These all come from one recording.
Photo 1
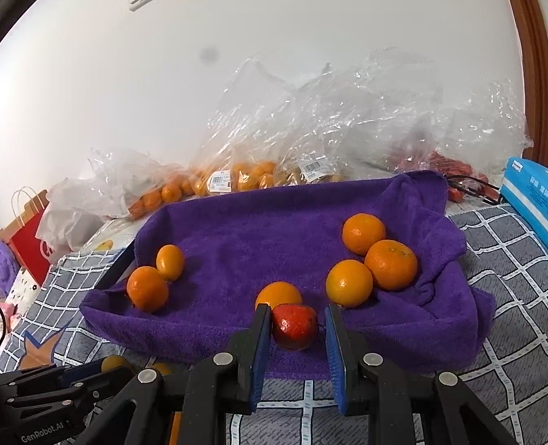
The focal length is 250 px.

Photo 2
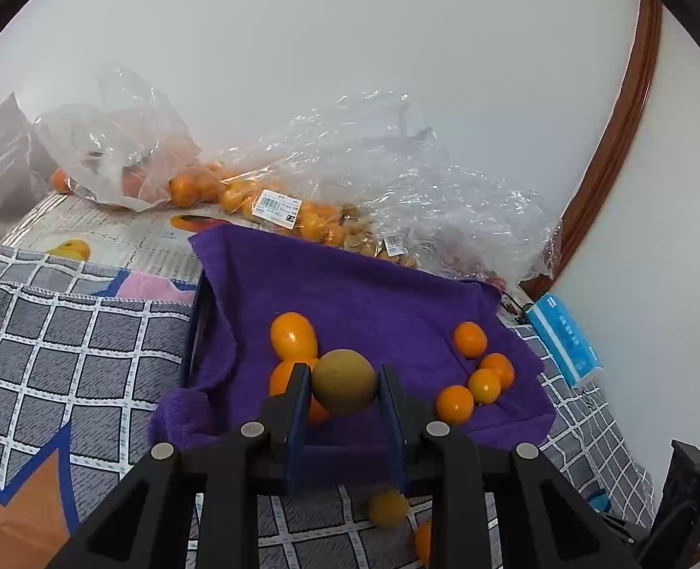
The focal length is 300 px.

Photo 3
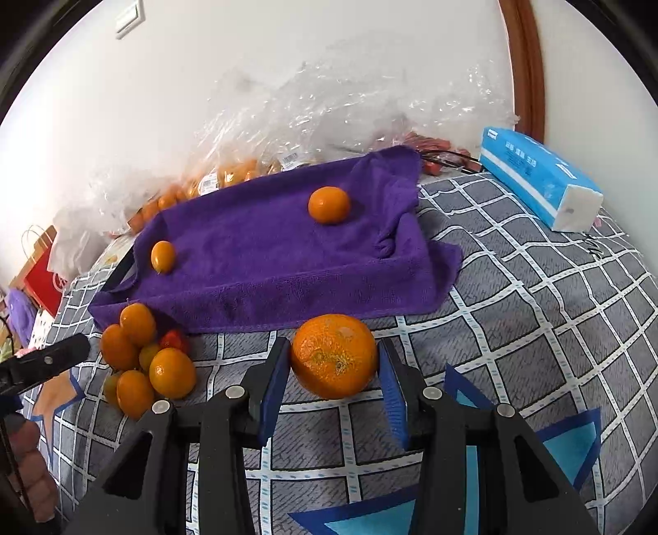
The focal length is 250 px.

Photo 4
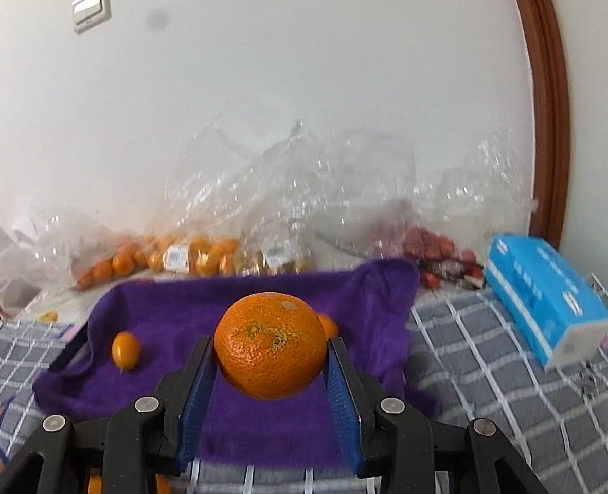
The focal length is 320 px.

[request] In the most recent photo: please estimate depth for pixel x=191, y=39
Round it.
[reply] About 41 centimeters
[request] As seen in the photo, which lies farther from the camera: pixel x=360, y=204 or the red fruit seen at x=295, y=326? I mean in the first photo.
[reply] Pixel x=360, y=204
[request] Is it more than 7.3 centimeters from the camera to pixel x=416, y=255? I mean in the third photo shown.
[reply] Yes
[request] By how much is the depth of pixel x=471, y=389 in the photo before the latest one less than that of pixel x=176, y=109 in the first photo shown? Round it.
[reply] 35 centimeters
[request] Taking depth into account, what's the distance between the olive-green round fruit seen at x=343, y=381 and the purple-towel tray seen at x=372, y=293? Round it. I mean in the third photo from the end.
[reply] About 22 centimeters
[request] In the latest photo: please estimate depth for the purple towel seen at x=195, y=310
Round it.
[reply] About 36 centimeters
